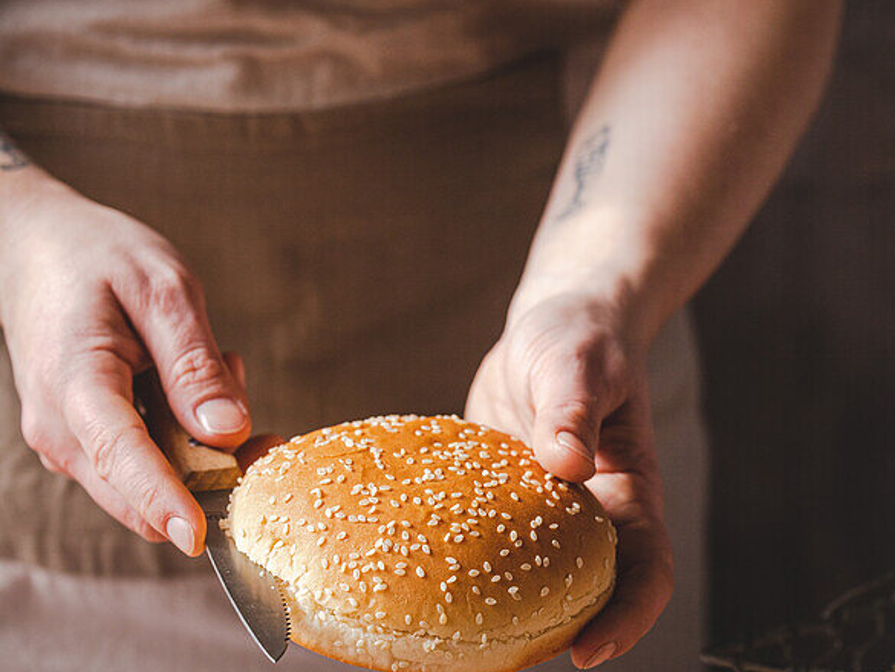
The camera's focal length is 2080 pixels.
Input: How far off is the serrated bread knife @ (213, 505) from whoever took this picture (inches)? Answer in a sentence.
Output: In this image, the depth of the serrated bread knife @ (213, 505) is roughly 24.8 in.
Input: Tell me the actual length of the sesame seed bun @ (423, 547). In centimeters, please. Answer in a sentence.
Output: Measured along its longest side, the sesame seed bun @ (423, 547) is about 11.0 cm.
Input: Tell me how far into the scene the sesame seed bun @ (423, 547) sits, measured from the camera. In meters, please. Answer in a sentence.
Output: The sesame seed bun @ (423, 547) sits 0.582 m from the camera.
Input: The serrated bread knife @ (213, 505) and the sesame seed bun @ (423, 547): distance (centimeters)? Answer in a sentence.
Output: Going straight from the serrated bread knife @ (213, 505) to the sesame seed bun @ (423, 547) covers 8.4 cm.
